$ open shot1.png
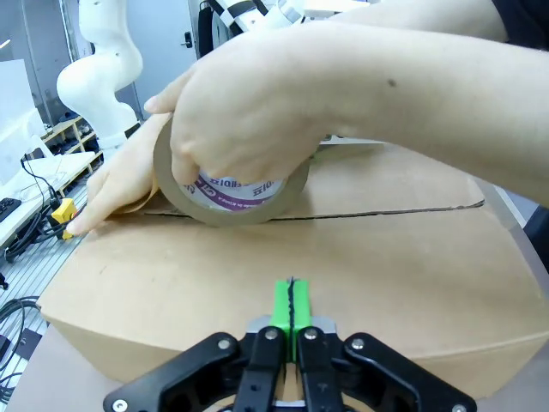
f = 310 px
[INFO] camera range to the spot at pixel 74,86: 48 cm.
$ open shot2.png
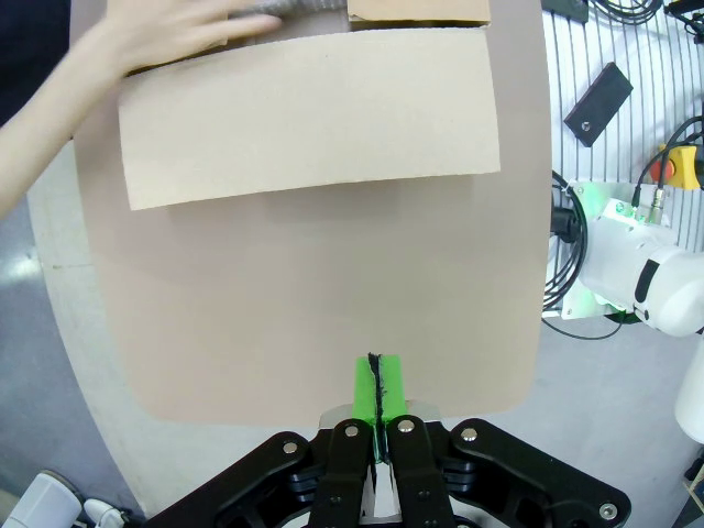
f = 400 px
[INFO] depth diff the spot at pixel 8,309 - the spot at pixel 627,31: 103 cm.
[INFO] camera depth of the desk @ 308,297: 48 cm.
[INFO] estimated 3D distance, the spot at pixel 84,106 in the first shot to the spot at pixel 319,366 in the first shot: 67 cm.
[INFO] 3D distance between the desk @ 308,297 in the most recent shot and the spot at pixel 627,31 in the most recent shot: 69 cm.
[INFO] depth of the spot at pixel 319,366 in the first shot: 9 cm.
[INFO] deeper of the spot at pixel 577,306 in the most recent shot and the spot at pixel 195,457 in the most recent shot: The spot at pixel 195,457 in the most recent shot.
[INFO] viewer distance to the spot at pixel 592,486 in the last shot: 7 cm.
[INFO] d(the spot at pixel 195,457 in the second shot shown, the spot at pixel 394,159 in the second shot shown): 189 cm.
